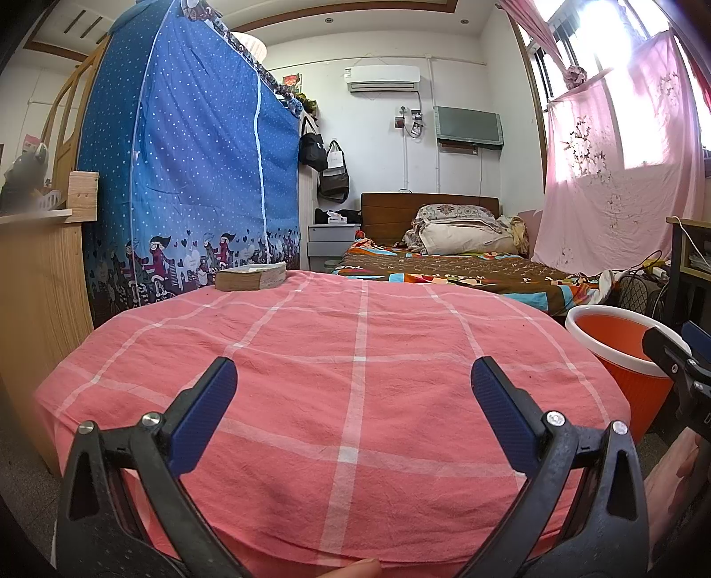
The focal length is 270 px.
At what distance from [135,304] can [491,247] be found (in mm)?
2288

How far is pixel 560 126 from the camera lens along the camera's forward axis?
49.07 inches

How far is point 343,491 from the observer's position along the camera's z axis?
0.097 meters

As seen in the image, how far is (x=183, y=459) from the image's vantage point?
0.179ft

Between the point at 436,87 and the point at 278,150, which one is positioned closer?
the point at 278,150

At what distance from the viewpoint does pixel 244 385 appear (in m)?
0.171

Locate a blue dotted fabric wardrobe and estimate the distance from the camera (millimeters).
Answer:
[186,178], 759 millimeters

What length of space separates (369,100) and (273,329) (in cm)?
302.0

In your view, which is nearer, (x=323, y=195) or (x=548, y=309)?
(x=548, y=309)

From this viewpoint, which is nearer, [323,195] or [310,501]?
[310,501]

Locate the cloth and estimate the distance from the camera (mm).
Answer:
[355,355], 216 mm

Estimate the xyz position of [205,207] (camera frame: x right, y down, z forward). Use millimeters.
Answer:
(-534, -283, 884)

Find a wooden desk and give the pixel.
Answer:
(35, 284)

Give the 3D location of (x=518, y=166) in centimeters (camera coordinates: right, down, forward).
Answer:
(156.8, -109.5, 203.0)

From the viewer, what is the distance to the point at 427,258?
1848 millimetres

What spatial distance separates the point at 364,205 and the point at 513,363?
2568 millimetres

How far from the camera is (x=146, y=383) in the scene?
0.459ft

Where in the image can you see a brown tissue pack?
[251, 276]

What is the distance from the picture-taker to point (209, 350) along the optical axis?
0.670 ft

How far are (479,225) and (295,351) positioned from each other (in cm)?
221.5

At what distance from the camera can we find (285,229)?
1663 millimetres
